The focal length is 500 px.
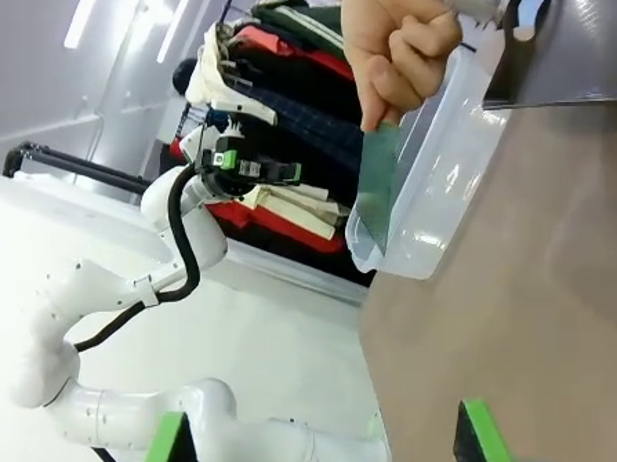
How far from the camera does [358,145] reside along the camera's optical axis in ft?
5.897

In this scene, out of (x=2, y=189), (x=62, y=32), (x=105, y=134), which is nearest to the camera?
(x=2, y=189)

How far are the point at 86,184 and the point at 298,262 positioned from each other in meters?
1.064

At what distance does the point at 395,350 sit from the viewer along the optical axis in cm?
71.4

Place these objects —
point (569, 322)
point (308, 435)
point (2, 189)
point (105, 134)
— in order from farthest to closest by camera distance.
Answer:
point (105, 134) > point (2, 189) > point (308, 435) > point (569, 322)

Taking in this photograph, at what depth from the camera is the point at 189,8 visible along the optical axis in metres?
5.377

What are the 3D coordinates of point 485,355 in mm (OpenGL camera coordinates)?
(187, -129, -489)

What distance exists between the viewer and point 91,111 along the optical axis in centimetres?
383.0

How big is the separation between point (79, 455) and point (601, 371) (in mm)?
2479

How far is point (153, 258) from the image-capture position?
1.880 meters

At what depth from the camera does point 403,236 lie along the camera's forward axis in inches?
25.35

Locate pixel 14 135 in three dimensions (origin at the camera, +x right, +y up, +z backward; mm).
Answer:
(-1781, 613, -2628)

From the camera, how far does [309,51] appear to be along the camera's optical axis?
174.8 cm

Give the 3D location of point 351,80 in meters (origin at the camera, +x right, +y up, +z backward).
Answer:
(0.154, 0.554, -1.765)

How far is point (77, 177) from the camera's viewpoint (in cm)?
215.8

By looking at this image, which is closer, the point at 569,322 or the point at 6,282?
the point at 569,322

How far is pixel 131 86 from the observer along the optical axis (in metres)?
4.615

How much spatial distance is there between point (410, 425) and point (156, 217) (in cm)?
50.8

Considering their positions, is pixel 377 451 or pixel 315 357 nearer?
pixel 377 451

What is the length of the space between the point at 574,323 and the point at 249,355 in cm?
173.1

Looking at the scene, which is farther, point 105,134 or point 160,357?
point 105,134

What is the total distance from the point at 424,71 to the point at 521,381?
0.290 metres

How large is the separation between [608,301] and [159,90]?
19.275 ft
